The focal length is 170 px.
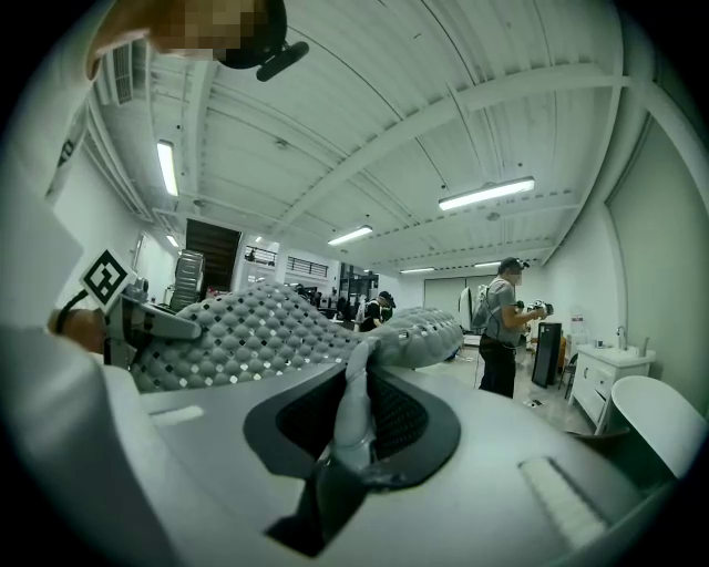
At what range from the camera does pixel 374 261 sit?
199.42 inches

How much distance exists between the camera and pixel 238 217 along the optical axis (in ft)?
9.863

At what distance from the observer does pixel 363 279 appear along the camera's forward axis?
18.763ft

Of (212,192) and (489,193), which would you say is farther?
(212,192)

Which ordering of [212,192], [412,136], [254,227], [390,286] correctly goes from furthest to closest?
[390,286] → [254,227] → [212,192] → [412,136]

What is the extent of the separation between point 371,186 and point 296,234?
2.279 meters

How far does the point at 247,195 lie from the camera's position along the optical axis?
2318 millimetres

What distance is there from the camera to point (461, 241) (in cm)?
326.2

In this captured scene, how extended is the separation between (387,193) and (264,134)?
168.6 cm

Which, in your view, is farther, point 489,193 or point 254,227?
point 254,227

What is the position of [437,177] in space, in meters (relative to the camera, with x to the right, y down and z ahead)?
(0.993, -1.287, 1.760)

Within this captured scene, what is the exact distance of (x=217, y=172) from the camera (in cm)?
173.0

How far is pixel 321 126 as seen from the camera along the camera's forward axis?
1.276m

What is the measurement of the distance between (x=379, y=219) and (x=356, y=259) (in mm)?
1992

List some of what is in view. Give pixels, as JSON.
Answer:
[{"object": "mat", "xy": [267, 327]}]

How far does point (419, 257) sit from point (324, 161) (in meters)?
3.491

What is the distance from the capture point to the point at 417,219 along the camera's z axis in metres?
2.772

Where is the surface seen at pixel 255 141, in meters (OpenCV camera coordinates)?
(-1.092, -1.550, 1.369)
